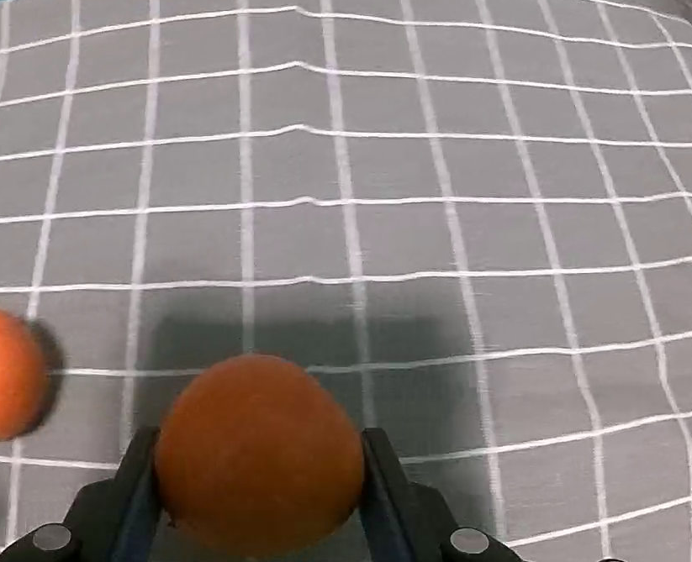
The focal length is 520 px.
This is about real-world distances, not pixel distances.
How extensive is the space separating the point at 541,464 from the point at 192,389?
0.12m

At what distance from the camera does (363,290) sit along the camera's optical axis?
184mm

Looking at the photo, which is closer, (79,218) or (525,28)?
(79,218)

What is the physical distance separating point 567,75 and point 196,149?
0.19 m

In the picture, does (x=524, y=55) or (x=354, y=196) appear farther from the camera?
(x=524, y=55)

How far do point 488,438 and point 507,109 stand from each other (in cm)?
14.6

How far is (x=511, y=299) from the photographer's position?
18.7cm

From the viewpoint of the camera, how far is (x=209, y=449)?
0.290 feet

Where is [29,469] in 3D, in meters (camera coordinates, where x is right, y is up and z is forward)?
(-0.104, -0.063, 0.141)

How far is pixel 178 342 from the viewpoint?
17.0cm

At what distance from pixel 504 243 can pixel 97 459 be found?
167 mm

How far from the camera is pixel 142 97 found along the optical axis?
0.20 meters

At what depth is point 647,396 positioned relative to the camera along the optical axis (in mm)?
171

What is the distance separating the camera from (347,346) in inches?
6.88

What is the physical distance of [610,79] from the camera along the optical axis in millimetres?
234

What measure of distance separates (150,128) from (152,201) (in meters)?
0.04

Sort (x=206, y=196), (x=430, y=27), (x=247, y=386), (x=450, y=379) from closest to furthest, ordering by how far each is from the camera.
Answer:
(x=247, y=386), (x=450, y=379), (x=206, y=196), (x=430, y=27)

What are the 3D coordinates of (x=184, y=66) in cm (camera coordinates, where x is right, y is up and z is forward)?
(-6.8, 9.6, 20.9)

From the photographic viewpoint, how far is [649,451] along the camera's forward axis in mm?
161

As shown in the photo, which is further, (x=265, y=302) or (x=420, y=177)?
(x=420, y=177)

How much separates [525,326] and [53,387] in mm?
170

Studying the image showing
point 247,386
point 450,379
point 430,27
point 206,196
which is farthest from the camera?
point 430,27

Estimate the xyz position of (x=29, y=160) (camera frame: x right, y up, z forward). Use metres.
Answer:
(-0.134, 0.055, 0.190)
